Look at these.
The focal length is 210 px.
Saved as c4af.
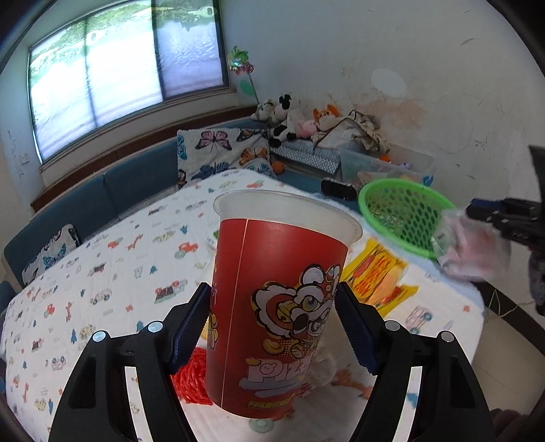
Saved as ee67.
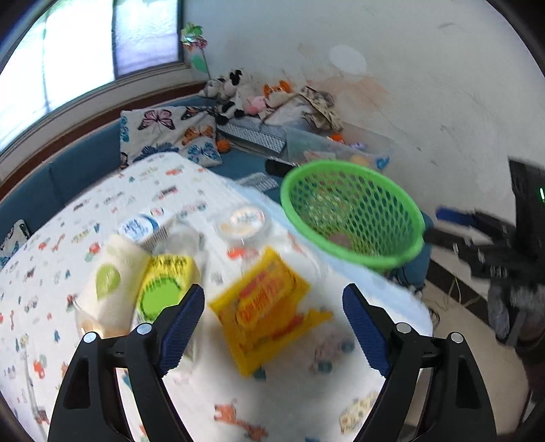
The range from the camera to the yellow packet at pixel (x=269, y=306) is 16 cm.
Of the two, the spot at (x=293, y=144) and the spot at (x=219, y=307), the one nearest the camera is the spot at (x=219, y=307).
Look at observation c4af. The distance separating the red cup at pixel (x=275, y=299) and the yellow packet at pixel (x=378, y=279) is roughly 16 cm.
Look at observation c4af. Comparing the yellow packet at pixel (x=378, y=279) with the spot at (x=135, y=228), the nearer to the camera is the yellow packet at pixel (x=378, y=279).
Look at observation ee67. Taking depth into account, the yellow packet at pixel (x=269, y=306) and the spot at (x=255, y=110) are 116 cm apart.
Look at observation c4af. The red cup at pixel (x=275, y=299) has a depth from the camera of 8 cm.
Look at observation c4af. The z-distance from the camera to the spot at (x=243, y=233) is 9 cm.
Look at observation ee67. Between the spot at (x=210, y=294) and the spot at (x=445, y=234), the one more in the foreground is the spot at (x=445, y=234).
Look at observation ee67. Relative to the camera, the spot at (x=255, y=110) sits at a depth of 105 cm.
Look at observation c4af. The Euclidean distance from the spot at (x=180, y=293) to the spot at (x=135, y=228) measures 26 cm.
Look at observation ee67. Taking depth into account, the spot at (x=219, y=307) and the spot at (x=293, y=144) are 81 cm apart.
